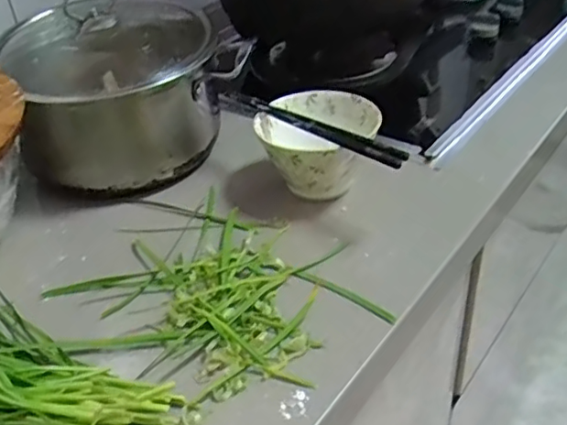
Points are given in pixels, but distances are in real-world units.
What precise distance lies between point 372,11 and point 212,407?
0.55m

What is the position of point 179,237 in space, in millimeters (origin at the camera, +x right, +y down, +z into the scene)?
(-102, 25, 603)

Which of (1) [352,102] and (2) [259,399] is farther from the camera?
(1) [352,102]

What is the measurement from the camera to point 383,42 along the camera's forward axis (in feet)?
2.82

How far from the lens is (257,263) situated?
0.55 meters

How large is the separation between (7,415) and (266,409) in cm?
16.9

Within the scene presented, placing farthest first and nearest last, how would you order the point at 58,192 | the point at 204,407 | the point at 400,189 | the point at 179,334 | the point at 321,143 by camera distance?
the point at 400,189
the point at 58,192
the point at 321,143
the point at 179,334
the point at 204,407

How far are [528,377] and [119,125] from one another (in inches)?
44.41

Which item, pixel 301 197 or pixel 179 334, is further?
pixel 301 197

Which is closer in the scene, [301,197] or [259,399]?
[259,399]

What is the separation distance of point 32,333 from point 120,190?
0.19 metres

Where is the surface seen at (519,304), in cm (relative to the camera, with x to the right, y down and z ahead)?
(55.1, 21.5, 143.6)

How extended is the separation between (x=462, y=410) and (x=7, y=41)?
1.11 meters

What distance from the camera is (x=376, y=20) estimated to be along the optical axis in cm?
80.0

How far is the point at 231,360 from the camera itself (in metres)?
0.46

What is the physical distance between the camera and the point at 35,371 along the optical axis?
0.44 meters

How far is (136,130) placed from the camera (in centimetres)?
63.2

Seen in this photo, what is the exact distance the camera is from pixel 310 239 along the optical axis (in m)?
0.59

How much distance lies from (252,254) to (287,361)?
0.13m

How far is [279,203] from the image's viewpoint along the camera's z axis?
0.73 metres

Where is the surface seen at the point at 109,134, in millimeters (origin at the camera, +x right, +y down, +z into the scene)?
(-180, -81, 629)

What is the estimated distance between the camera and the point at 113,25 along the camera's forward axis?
665 millimetres

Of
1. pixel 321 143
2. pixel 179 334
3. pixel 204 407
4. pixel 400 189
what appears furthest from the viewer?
pixel 400 189
